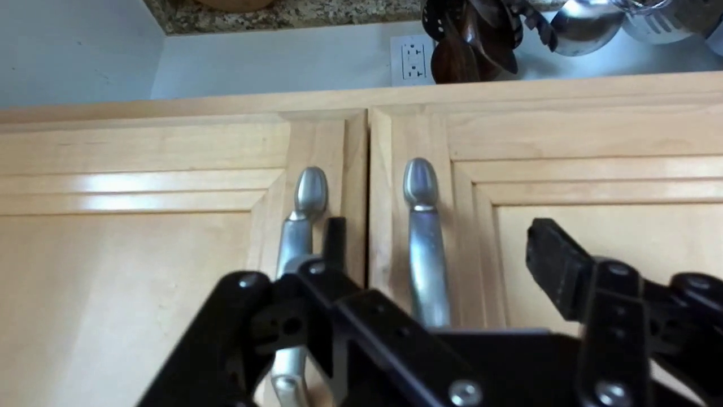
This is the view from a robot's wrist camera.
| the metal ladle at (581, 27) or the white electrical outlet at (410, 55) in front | metal ladle |
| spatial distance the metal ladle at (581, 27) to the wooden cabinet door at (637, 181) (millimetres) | 383 |
